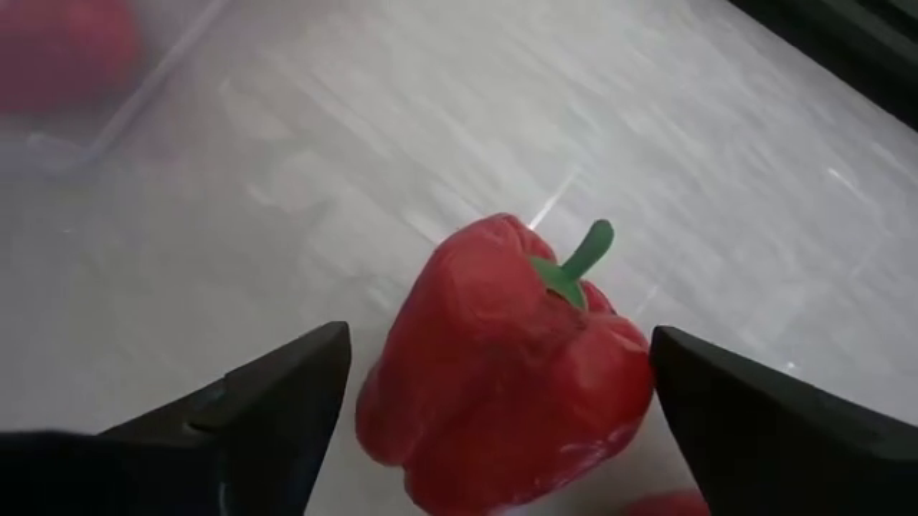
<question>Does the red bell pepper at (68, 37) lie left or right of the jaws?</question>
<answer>Left.</answer>
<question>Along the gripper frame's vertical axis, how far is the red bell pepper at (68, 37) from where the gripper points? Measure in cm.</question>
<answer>Up by 7cm.</answer>
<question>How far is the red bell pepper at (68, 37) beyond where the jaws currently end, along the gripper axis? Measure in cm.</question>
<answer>Roughly 6cm.</answer>
